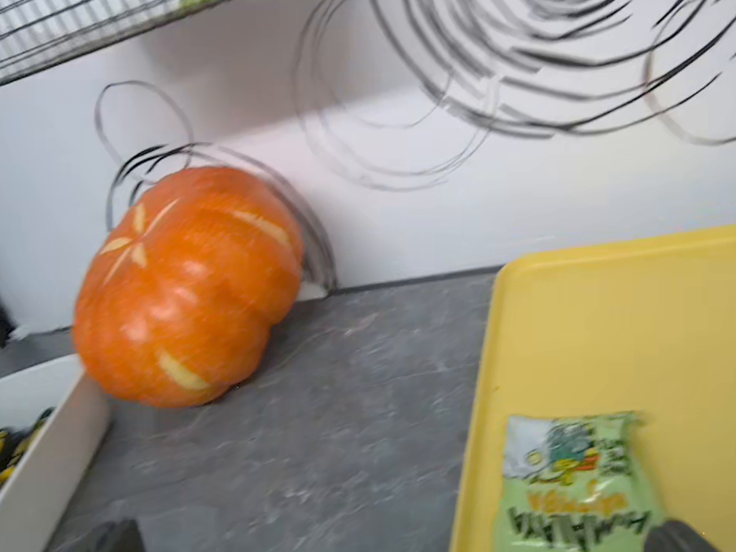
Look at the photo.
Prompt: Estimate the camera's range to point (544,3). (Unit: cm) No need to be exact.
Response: 41

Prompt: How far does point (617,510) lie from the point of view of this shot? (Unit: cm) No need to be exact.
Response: 28

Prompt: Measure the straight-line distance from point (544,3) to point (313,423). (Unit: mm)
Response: 371

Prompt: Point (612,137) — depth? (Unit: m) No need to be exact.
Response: 0.45

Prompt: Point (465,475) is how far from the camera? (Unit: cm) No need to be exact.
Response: 33

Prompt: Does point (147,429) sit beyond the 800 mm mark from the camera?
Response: Nope.

